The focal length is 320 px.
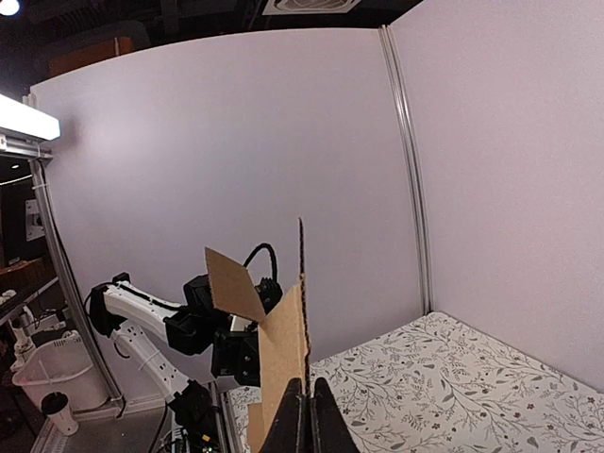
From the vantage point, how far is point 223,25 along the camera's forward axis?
2532mm

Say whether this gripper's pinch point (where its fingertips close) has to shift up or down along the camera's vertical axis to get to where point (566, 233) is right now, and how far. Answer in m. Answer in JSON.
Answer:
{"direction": "up", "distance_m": 0.034}

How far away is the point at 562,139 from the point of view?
1.544 feet

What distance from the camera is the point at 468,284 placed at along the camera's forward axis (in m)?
0.835

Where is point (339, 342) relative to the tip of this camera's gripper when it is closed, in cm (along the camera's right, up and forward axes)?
(10.9, -31.2, 85.7)

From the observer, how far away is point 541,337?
1.960 feet

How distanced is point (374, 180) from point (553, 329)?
63.7cm

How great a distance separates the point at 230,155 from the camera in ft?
2.565

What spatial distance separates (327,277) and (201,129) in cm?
52.8

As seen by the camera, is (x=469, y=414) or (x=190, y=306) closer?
(x=190, y=306)

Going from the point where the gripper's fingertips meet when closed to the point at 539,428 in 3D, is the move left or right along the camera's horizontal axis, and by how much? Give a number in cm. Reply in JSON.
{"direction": "right", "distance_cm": 45.8}

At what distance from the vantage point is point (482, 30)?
56.4 centimetres

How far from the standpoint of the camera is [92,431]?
0.620m

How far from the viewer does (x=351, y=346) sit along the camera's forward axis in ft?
3.169

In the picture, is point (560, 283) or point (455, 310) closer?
point (560, 283)

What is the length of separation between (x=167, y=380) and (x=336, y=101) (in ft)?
2.684

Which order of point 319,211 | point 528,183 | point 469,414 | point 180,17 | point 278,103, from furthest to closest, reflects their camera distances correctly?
point 180,17 > point 319,211 > point 278,103 > point 528,183 > point 469,414

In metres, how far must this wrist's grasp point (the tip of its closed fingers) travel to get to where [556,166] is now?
0.673

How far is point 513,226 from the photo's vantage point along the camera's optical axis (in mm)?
645

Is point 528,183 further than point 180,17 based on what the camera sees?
No

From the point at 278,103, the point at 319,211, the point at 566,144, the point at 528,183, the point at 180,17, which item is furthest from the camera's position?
the point at 180,17

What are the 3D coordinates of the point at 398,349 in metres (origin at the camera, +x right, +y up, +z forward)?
(0.268, -0.354, 0.837)

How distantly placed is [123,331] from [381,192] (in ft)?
2.550

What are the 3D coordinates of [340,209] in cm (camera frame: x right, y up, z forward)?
(10.2, 4.0, 89.6)

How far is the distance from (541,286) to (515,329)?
0.156 metres

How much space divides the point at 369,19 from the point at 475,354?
3245mm

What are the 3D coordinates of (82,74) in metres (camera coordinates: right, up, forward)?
(-0.565, 0.384, 0.626)
